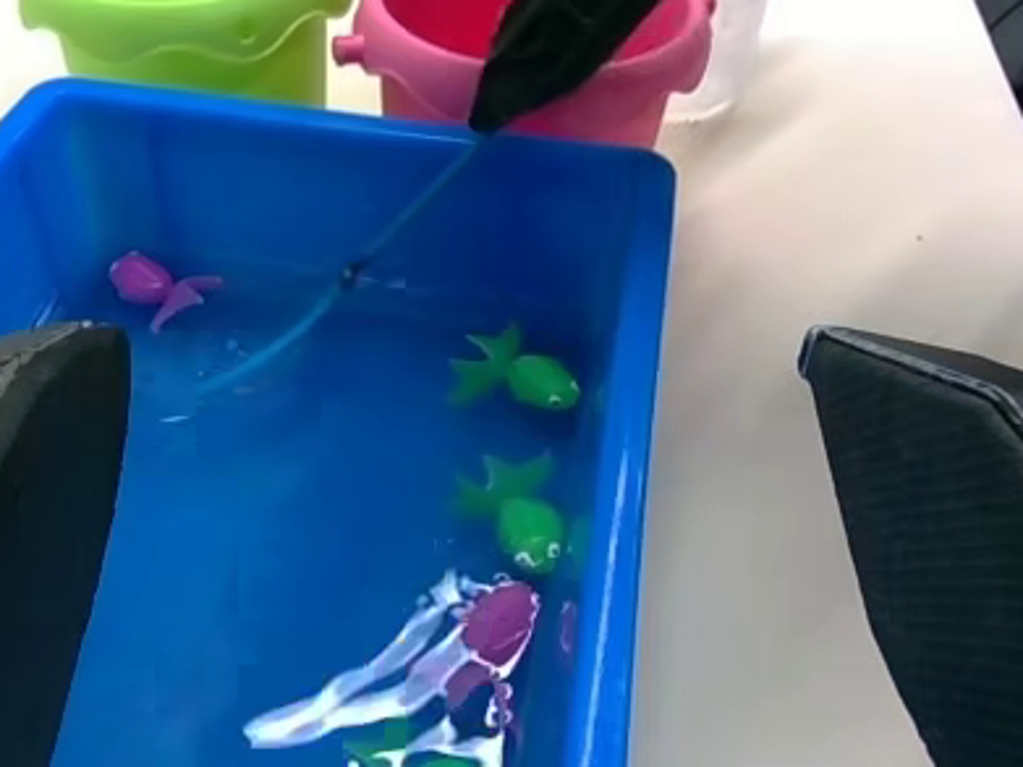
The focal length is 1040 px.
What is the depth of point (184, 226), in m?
0.320
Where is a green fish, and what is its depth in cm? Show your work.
Position in the image: (537, 375)
Opposite edges: (451, 361), (566, 369)
Apparent size = √((566 − 451)² + (369 − 361)²) = 115 px
Real size ≈ 3.4 cm
Depth = focal length × real size / apparent size = 1040 × 3.4 / 115 = 30.7 cm
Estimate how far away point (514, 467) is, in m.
0.272
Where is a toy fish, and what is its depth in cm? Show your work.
Position in the image: (139, 281)
Opposite edges: (137, 251), (189, 307)
Apparent size = √((189 − 137)² + (307 − 251)²) = 76 px
Real size ≈ 2.4 cm
Depth = focal length × real size / apparent size = 1040 × 2.4 / 76 = 32.8 cm
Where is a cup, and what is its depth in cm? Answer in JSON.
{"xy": [215, 14], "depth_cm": 31.1}
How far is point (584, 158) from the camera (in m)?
0.266
